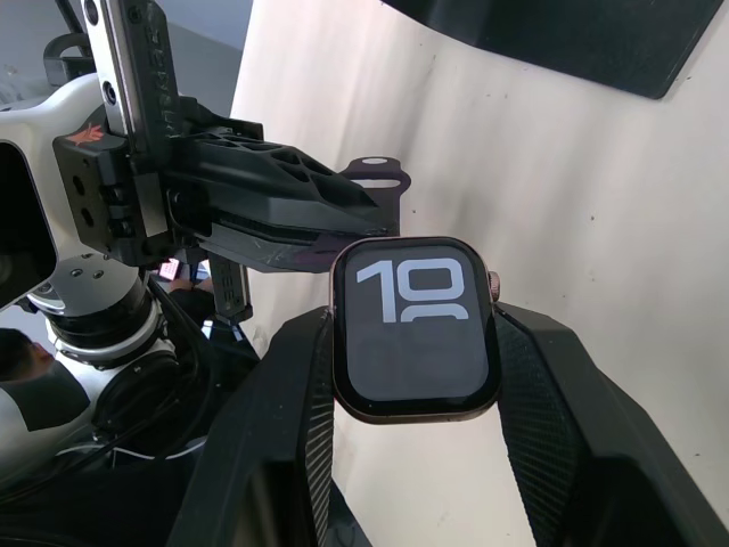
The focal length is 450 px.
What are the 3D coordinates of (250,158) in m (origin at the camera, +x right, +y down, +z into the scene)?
(-0.029, -0.029, 0.114)

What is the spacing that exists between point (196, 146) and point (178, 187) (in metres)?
0.013

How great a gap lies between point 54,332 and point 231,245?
228mm

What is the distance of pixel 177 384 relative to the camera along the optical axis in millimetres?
326

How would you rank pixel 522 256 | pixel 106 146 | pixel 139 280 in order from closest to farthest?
1. pixel 106 146
2. pixel 522 256
3. pixel 139 280

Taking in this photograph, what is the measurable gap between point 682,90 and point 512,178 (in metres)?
0.062

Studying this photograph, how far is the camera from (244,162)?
0.377ft

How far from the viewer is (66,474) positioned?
0.907 feet

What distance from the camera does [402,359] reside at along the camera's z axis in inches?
3.52

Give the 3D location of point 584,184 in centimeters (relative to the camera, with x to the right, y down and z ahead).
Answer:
(7.4, -2.9, 14.7)

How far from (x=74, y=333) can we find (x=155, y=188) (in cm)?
19.7

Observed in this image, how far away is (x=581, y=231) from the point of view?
0.478ft

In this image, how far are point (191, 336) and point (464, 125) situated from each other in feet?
0.830

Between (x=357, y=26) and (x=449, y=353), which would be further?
(x=357, y=26)

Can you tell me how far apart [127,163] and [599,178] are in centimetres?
14.4

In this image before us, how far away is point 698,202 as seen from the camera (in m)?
0.117

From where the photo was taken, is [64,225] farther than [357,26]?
No

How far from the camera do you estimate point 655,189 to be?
0.127 meters

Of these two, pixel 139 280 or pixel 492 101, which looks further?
pixel 139 280

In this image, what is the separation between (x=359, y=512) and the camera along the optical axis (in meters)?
0.231

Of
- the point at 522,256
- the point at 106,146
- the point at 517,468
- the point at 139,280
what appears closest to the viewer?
the point at 517,468

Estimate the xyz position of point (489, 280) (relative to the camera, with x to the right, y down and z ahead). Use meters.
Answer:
(0.028, 0.002, 0.098)

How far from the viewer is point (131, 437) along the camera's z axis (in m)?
0.294
